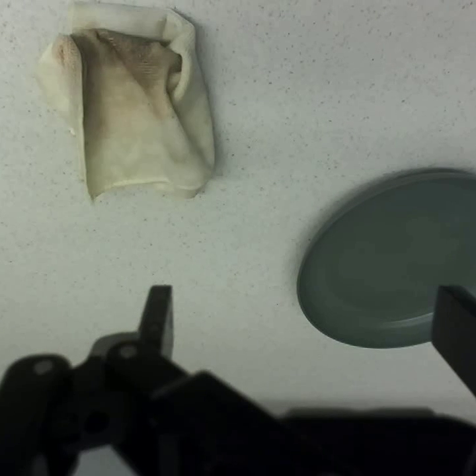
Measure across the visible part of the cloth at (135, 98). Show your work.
Actual size: about 14.2 cm
Endpoints: (46, 100), (208, 97)
Apparent size = sqrt((208 - 46)^2 + (100 - 97)^2) = 162 px
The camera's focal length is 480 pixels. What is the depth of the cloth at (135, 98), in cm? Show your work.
Distance = focal length * actual size / apparent size = 480 * 14.2 / 162 = 42.1 cm
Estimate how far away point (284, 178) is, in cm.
48.6
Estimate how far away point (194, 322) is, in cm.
61.8
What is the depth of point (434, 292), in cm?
58.3
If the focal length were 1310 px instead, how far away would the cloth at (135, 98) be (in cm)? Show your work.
Distance = focal length * actual size / apparent size = 1310 * 14.2 / 162 = 114.8 cm
